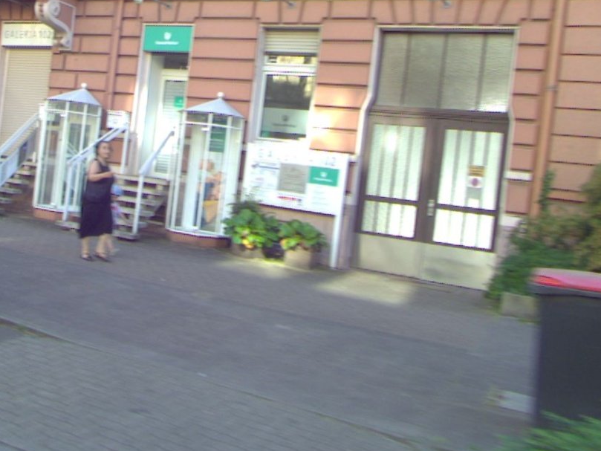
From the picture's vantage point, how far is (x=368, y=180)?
490 inches

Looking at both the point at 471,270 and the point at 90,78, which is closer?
the point at 471,270

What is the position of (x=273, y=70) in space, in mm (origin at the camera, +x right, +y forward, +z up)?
(-499, 12924, 2624)

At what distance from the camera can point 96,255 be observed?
31.9ft

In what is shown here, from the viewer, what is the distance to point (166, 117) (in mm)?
14280

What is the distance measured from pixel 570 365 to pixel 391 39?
874 centimetres

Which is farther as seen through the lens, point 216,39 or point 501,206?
point 216,39

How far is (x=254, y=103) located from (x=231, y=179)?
134cm

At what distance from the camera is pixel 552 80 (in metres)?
11.2

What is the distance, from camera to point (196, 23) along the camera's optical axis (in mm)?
13105

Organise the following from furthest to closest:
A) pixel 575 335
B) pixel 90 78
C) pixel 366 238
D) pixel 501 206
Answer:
pixel 90 78
pixel 366 238
pixel 501 206
pixel 575 335

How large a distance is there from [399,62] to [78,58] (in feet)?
20.1

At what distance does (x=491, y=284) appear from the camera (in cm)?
1138

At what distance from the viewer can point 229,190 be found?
41.8 feet

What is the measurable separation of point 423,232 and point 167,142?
4.45m

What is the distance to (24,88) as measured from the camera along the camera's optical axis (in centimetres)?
1454

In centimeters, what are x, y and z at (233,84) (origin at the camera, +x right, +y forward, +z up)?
(-117, 1288, 239)

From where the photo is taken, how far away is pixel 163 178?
14332 mm

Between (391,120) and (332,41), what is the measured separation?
158 centimetres

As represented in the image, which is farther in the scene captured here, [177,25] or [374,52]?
[177,25]

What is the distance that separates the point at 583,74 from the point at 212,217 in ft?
19.5

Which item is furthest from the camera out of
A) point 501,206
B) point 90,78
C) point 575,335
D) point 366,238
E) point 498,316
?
point 90,78

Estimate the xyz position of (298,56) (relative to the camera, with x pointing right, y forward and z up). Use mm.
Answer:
(-59, 12790, 2816)
